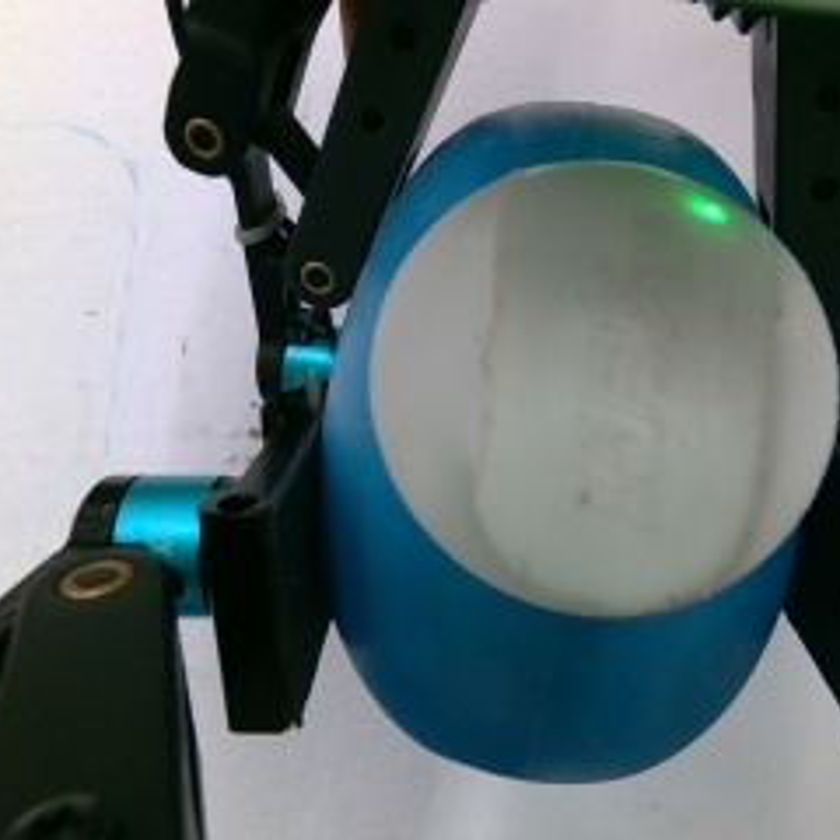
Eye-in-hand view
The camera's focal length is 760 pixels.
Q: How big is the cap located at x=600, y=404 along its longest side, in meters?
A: I make the cap located at x=600, y=404 about 0.080 meters.
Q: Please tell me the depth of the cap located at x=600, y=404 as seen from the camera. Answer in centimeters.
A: Somewhere near 6.7 centimeters.
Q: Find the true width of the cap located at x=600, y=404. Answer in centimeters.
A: It measures about 5.2 centimeters.
